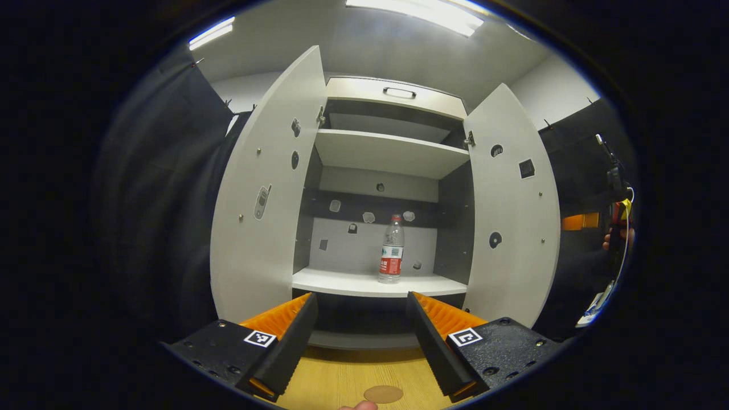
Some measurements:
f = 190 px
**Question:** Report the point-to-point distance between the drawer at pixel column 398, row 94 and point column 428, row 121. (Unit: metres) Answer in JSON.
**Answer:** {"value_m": 0.147}

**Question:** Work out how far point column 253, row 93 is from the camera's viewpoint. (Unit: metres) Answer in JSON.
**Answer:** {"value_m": 1.093}

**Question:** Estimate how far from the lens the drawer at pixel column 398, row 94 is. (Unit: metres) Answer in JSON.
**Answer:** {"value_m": 0.487}

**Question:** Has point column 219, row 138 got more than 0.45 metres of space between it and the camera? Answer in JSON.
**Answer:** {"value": true}

